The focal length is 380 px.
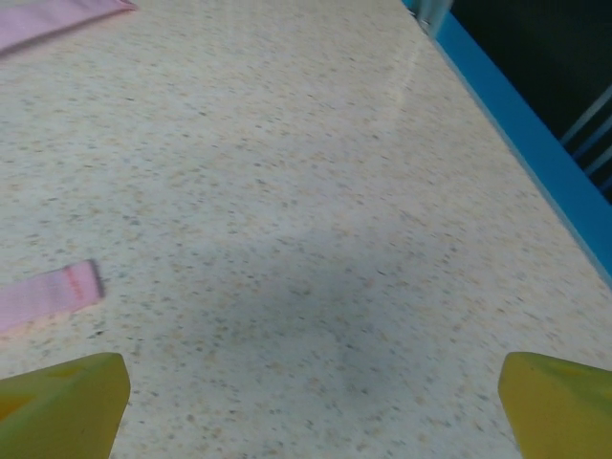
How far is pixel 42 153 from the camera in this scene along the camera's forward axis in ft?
0.82

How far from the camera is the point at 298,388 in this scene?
18.9cm

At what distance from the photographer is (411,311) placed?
0.22 metres

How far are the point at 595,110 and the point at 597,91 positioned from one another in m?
0.01

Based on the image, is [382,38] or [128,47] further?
[382,38]

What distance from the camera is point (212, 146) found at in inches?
10.68

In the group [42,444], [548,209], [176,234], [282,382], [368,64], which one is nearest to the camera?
[42,444]

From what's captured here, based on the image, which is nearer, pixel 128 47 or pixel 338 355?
pixel 338 355

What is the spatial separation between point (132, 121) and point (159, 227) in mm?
99

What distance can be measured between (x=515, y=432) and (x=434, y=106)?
29.7 centimetres

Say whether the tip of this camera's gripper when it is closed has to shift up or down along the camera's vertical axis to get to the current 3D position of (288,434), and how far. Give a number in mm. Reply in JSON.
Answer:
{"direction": "down", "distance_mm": 61}

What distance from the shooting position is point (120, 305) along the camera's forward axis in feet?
0.66

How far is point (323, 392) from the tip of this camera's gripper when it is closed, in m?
0.11

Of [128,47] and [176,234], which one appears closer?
[176,234]

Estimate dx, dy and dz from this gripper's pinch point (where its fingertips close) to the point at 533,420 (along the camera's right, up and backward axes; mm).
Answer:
(48, -6, 12)

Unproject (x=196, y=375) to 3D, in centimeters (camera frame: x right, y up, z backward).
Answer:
(-5.6, -7.1, -18.7)

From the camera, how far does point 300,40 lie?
1.183ft

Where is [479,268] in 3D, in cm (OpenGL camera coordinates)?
(11.2, -2.3, -24.3)

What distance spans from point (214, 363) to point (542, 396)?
0.15 m

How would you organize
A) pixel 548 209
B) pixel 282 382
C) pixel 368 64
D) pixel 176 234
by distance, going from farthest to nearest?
1. pixel 368 64
2. pixel 548 209
3. pixel 176 234
4. pixel 282 382

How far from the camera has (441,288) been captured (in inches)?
9.11

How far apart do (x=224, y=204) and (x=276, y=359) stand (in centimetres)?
10.5

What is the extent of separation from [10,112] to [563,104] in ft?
1.46

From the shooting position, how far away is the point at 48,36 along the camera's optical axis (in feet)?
1.04

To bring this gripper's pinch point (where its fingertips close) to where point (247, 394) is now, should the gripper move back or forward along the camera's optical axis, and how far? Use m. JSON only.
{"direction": "forward", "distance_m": 0.092}

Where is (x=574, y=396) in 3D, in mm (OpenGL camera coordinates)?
(49, -30, -68)

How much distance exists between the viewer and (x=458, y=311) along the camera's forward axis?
224 mm
